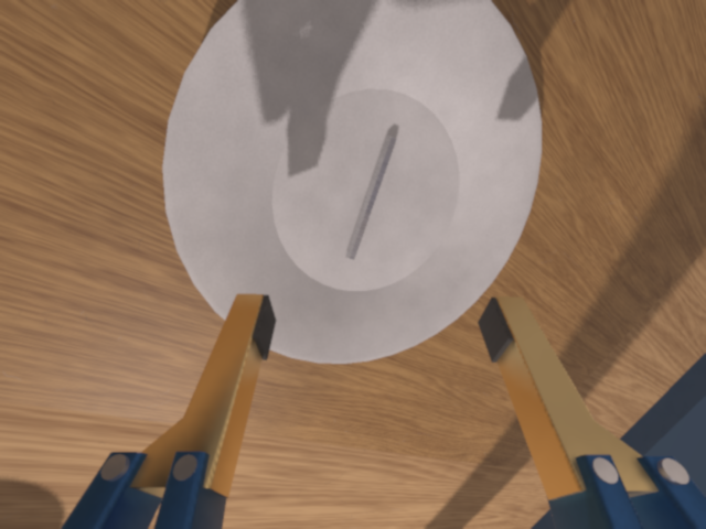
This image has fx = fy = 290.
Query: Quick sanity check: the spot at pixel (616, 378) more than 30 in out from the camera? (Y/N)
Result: N.
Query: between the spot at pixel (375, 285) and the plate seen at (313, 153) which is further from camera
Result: The spot at pixel (375, 285).
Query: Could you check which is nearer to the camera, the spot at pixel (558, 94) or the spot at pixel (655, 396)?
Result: The spot at pixel (558, 94).
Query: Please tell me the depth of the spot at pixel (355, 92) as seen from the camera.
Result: 5 in.
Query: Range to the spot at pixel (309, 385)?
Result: 8 in.
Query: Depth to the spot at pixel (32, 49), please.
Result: 4 in.
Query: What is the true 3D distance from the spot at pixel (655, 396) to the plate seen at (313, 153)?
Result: 23 in.
